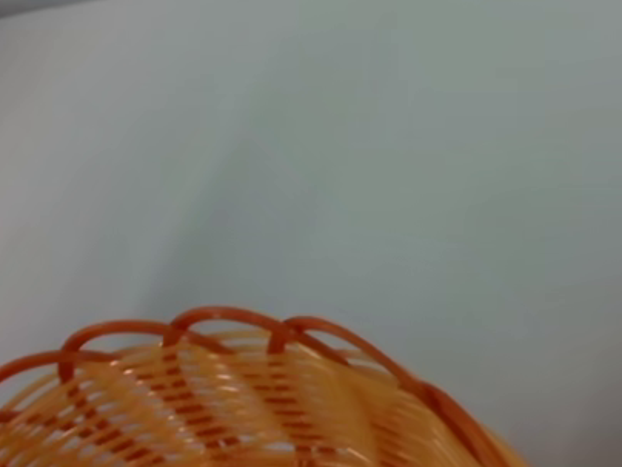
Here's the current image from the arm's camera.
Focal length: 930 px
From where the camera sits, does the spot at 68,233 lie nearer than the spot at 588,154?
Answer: No
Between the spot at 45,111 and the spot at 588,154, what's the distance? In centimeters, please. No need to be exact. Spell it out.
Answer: Forty-five centimetres
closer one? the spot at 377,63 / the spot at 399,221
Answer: The spot at 399,221
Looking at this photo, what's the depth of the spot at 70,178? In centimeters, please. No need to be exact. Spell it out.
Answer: Sixty-one centimetres
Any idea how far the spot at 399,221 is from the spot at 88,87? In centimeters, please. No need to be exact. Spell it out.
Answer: Thirty-four centimetres
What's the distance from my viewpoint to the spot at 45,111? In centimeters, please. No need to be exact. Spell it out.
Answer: Sixty-nine centimetres
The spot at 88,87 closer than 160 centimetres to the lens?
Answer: Yes
